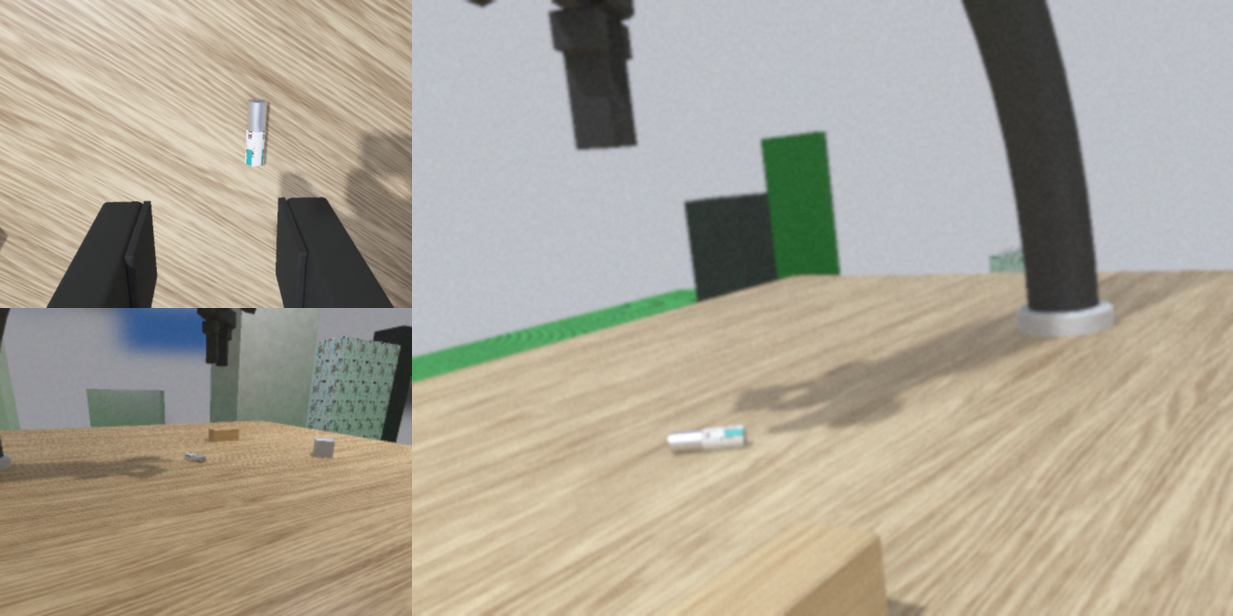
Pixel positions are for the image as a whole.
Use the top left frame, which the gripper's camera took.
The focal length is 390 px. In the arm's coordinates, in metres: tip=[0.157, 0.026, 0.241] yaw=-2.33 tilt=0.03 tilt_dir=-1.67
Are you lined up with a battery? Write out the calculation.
Battery: at (255, 132)
Spot straight below the gripper: (205, 95)
Gap right in the image ~ 0.037 m
Gap up in the image ~ -0.027 m
Image right, in the arm's axes = (cos(yaw), sin(yaw)) = (cos(-2.33), sin(-2.33)) = (-0.688, -0.725)
Image up, in the arm's axes = (-sin(yaw), cos(yaw)) = (0.725, -0.688)
Move = gap right * image right + gap up * image up = 0.037 * (-0.688, -0.725) + (-0.027) * (0.725, -0.688) = (-0.045, -0.008) m
Goal = tip + move = (0.157, 0.026) + (-0.045, -0.008) = (0.112, 0.018) m
Distance to move = sqrt((-0.045)**2 + (-0.008)**2) = 0.046 m
Lined up (within 0.02 m)? 0.046 >= 0.02, so no
